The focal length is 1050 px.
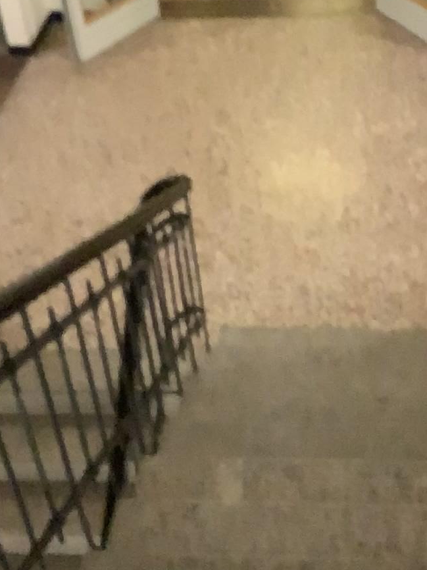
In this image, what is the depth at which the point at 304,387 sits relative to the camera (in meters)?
4.44

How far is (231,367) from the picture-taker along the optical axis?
4.77m

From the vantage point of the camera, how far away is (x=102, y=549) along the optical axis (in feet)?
9.95

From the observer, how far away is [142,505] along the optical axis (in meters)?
3.34

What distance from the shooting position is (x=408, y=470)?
350 cm

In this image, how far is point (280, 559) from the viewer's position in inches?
115
